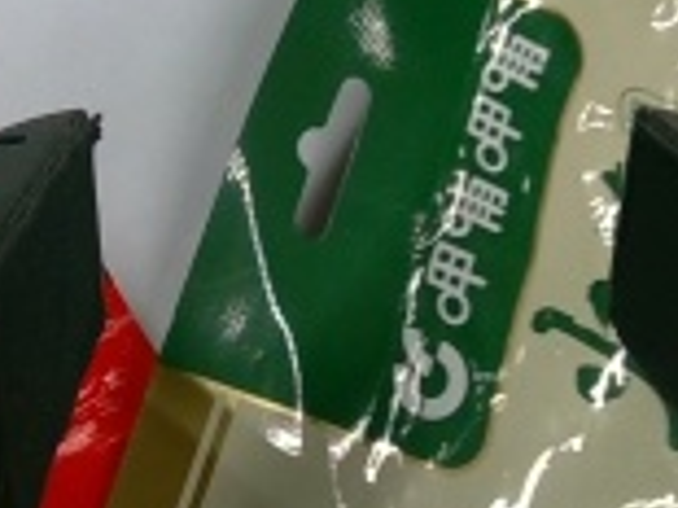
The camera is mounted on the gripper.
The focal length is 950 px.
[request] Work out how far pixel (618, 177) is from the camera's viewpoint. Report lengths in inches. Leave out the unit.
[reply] 6.3
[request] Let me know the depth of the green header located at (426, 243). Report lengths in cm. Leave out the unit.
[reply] 14.0
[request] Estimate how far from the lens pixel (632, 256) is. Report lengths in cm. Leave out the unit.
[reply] 10.6
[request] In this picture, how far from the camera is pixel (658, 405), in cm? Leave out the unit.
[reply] 15.1
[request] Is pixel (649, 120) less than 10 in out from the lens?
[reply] yes
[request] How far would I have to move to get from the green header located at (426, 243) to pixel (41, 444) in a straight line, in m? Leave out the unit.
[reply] 0.069
